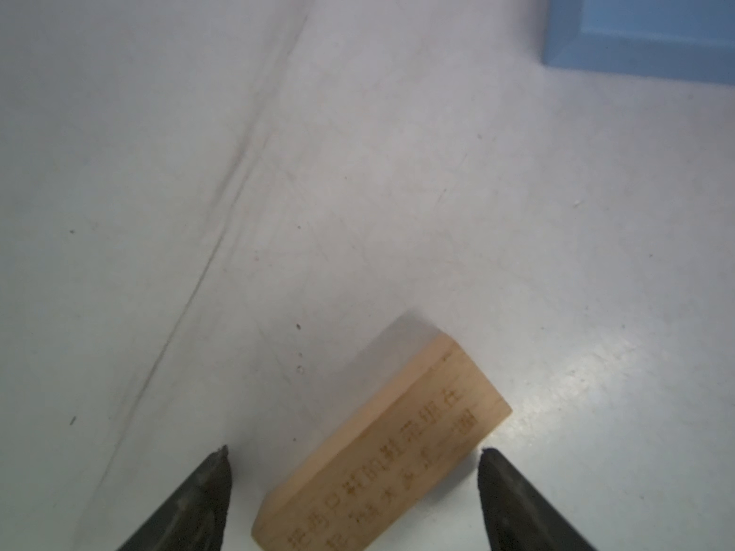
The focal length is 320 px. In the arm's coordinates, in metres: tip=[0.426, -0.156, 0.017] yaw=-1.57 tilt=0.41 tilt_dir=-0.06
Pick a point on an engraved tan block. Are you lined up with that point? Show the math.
Engraved tan block: pixel (437, 409)
Where the gripper would land: (341, 461)
Offset right in the image ≈ 0.025 m
Offset up in the image ≈ 0.020 m
Image right, in the arm's axes = (cos(yaw), sin(yaw)) = (cos(-1.57), sin(-1.57)) = (0.001, -1.000)
Image up, in the arm's axes = (-sin(yaw), cos(yaw)) = (1.000, 0.001)
Move = offset right × image right + offset up × image up = 0.025 × (0.001, -1.000) + 0.020 × (1.000, 0.001) = (0.020, -0.025) m
Goal = tip + move = (0.426, -0.156) + (0.020, -0.025) = (0.446, -0.181) m
Length of the move = √(0.020² + (-0.025)²) = 0.032 m
Lined up (within 0.02 m)? 0.032 ≥ 0.02, so no
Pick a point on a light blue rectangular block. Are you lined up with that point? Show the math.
Light blue rectangular block: pixel (688, 40)
Where the gripper would land: (341, 461)
Offset right in the image ≈ 0.082 m
Offset up in the image ≈ 0.104 m
Image right, in the arm's axes = (cos(yaw), sin(yaw)) = (cos(-1.57), sin(-1.57)) = (0.001, -1.000)
Image up, in the arm's axes = (-sin(yaw), cos(yaw)) = (1.000, 0.001)
Move = offset right × image right + offset up × image up = 0.082 × (0.001, -1.000) + 0.104 × (1.000, 0.001) = (0.104, -0.082) m
Goal = tip + move = (0.426, -0.156) + (0.104, -0.082) = (0.530, -0.238) m
Length of the move = √(0.104² + (-0.082)²) = 0.132 m
Lined up (within 0.02 m)? 0.132 ≥ 0.02, so no
